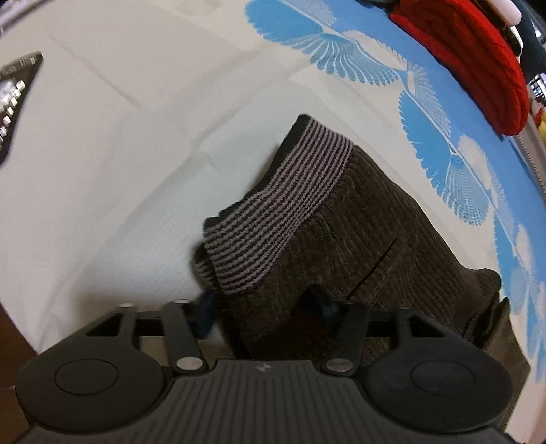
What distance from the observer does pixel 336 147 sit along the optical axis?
0.158 metres

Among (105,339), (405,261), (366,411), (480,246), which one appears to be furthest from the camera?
(480,246)

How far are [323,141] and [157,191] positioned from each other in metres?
0.120

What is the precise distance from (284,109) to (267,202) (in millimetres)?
144

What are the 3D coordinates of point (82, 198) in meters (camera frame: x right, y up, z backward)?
(-0.134, 0.022, -0.150)

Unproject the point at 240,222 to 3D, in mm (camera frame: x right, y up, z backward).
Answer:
(-13, 3, -124)

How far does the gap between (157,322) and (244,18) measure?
1.222ft

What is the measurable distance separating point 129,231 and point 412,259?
225mm

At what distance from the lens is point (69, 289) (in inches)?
5.17

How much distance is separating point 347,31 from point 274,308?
47.8 cm

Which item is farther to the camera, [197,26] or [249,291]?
[197,26]

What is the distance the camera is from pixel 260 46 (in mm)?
252

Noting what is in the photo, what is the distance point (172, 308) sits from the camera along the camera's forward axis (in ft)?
0.305

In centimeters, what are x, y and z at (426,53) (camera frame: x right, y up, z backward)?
(45.3, 49.8, -48.9)

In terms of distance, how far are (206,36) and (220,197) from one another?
0.214 m

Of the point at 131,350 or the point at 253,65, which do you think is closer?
the point at 131,350

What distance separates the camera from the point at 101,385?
0.046 m

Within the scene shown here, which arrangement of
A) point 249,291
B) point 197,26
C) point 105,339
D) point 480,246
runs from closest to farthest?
point 105,339 → point 249,291 → point 197,26 → point 480,246

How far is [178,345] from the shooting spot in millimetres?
68

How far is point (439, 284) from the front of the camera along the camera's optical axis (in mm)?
206

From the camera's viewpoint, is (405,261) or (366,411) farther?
(405,261)

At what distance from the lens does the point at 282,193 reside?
0.136 meters

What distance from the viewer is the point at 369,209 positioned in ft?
0.537
